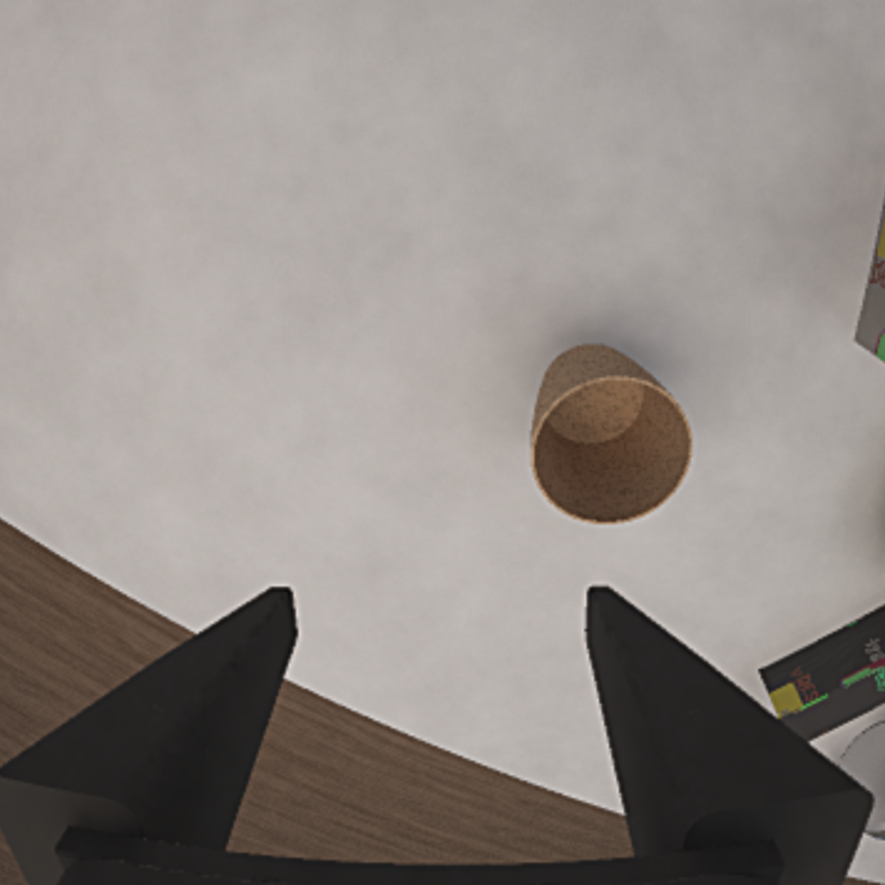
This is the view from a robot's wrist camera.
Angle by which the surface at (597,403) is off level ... 0°
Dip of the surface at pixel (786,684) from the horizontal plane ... 90°
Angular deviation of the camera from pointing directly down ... 25°
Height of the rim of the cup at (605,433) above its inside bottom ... 2 inches
